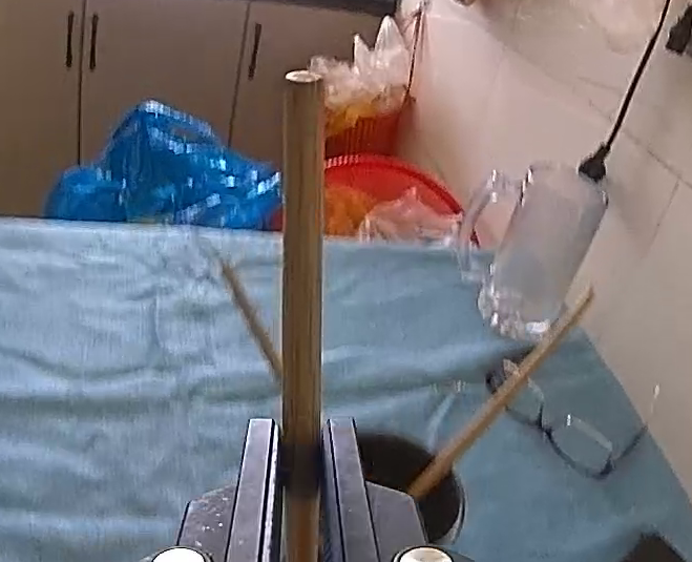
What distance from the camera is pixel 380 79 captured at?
124.6 centimetres

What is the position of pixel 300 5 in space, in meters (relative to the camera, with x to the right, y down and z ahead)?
(-0.096, -0.620, 1.364)

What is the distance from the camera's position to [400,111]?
133.6cm

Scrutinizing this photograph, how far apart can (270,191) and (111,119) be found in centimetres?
77.8

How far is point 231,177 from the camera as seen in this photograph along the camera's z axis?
85.7 cm

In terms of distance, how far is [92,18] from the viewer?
1.25m

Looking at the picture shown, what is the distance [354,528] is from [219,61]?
1.43m

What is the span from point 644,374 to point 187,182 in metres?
0.64

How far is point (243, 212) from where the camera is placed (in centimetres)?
79.2

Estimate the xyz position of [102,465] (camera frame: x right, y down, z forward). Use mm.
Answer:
(-156, 121, 386)

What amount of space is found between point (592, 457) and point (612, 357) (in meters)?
0.31

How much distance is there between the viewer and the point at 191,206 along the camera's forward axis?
828 millimetres

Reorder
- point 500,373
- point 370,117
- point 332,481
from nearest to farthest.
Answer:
point 332,481 → point 500,373 → point 370,117

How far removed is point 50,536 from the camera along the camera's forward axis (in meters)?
0.33

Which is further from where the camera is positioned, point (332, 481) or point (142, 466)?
point (142, 466)

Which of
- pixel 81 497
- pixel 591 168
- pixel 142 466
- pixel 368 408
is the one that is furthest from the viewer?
pixel 591 168

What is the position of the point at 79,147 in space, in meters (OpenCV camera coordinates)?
(-0.629, -0.316, 1.417)

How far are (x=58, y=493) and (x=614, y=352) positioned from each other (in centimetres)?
65.7

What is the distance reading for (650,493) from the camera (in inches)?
18.71

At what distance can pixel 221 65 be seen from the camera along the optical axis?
1398 mm

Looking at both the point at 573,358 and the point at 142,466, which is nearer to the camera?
the point at 142,466

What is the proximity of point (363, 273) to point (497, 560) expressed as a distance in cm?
31.3

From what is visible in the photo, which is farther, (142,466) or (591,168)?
(591,168)
